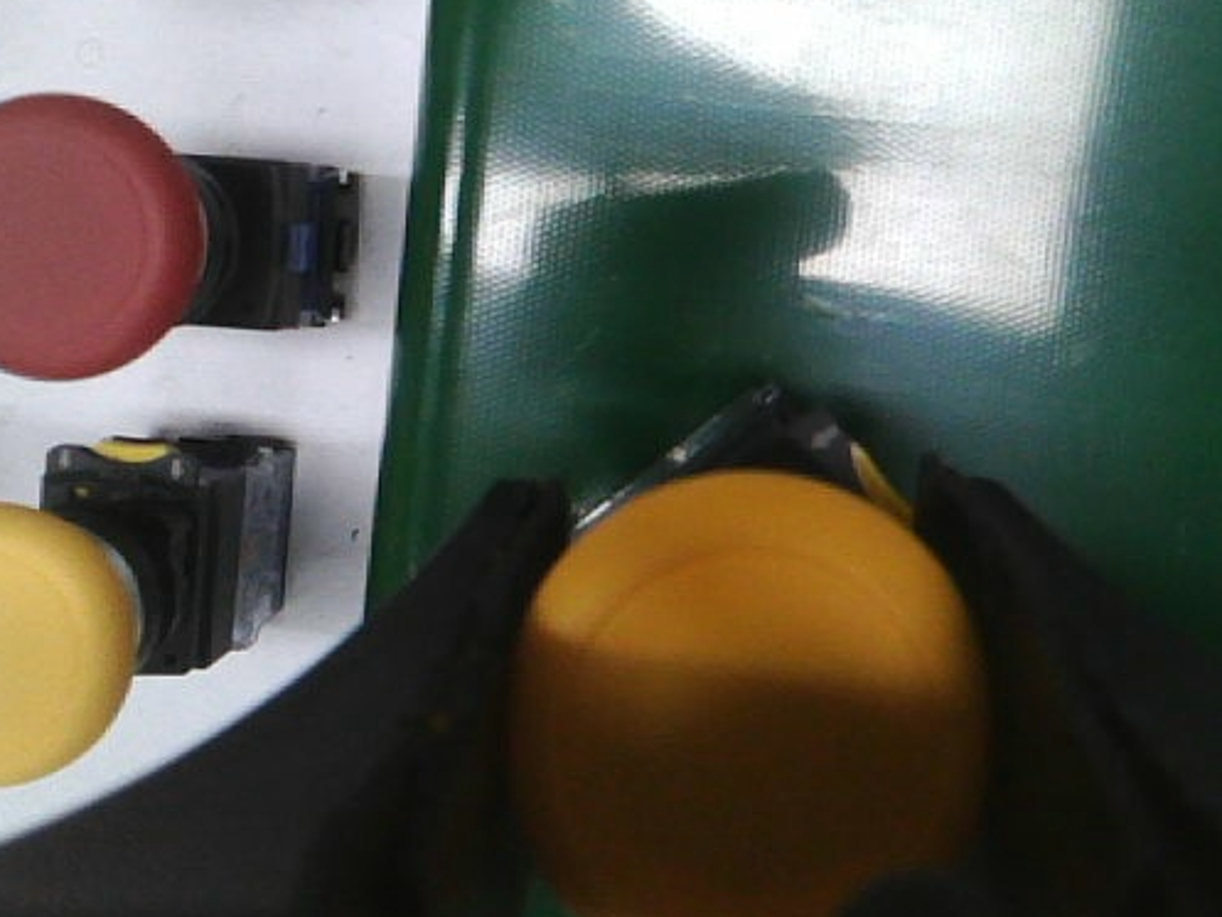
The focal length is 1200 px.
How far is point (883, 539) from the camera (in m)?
0.10
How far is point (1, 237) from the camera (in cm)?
15.8
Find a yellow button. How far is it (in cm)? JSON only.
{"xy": [756, 694], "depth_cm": 9.5}
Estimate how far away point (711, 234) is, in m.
0.16
